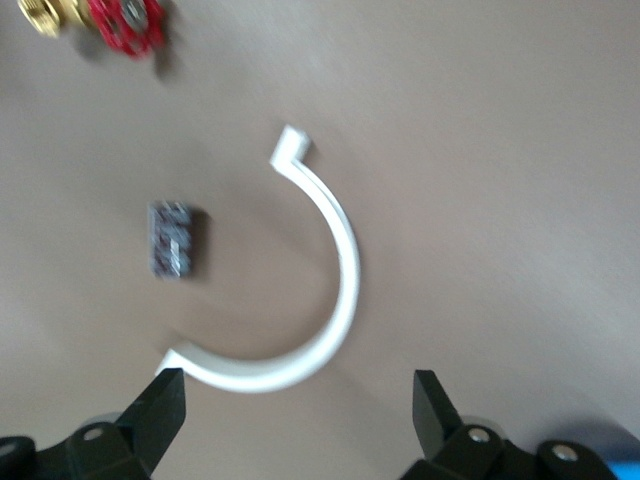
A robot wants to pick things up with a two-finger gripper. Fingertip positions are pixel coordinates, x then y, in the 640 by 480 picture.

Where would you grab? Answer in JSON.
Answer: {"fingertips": [[318, 304], [362, 333]]}

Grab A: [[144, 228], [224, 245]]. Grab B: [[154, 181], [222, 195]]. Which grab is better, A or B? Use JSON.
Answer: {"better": "A", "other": "slips"}

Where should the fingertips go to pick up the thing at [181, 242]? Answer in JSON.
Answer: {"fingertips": [[162, 288], [202, 179]]}

